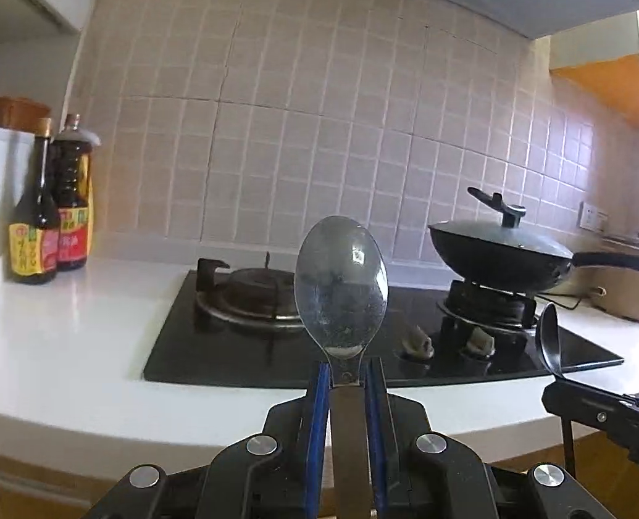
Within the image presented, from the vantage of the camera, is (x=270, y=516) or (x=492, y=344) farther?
(x=492, y=344)

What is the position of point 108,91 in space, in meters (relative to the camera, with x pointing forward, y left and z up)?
(0.685, 0.468, 0.372)

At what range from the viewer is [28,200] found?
1.574ft

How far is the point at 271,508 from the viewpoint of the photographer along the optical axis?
0.061 meters

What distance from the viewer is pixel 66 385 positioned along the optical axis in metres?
0.276

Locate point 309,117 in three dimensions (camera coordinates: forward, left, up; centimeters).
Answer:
(79.6, 2.6, 31.2)

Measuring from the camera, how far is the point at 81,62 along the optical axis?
2.133 ft

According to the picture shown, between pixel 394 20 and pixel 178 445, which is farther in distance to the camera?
pixel 394 20

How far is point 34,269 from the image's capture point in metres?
0.488

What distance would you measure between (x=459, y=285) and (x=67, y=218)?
0.721 m

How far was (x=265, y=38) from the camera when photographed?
0.736 metres

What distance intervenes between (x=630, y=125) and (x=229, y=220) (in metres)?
1.429

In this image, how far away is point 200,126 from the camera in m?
0.751

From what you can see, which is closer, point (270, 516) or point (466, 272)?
point (270, 516)

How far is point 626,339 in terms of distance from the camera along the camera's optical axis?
24.87 inches

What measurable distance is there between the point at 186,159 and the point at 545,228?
0.992 metres

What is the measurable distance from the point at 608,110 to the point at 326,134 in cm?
102.1

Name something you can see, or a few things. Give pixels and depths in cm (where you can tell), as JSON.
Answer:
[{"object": "metal spoon", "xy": [341, 290], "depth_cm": 11.4}, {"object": "lidded black wok", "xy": [497, 247], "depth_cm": 54.5}, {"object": "black gas hob", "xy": [411, 339], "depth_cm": 44.9}, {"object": "black spoon", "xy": [550, 336]}, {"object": "rice cooker", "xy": [627, 278]}, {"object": "white counter", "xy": [41, 339], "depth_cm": 34.2}]
